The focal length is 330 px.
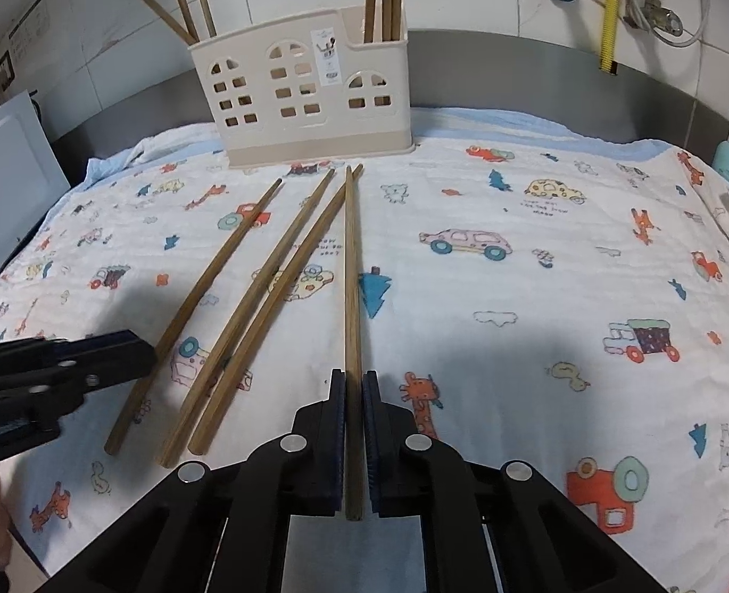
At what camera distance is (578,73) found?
0.877 ft

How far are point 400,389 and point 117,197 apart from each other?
420 mm

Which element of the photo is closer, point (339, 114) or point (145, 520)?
point (145, 520)

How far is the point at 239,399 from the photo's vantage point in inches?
5.34

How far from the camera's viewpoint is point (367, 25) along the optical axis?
0.617 ft

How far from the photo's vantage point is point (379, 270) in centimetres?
18.0

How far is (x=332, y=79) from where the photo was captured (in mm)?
228

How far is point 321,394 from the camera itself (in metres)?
0.136

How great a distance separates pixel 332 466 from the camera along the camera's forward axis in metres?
0.073

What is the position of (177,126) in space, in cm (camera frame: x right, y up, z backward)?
(-27.6, 25.6, -38.2)

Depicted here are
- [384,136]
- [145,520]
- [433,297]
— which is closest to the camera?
[145,520]

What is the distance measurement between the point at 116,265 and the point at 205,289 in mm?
122

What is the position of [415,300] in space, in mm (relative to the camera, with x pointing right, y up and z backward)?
(26, -2, -165)

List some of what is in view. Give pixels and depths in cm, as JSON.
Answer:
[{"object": "soft printed cloth", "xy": [536, 276], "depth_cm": 16.8}, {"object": "cream perforated plastic holder", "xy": [305, 95], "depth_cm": 24.0}]

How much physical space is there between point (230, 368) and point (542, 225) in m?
0.210

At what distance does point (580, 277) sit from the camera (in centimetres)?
16.4

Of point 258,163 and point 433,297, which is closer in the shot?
point 433,297

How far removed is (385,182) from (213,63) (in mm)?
194
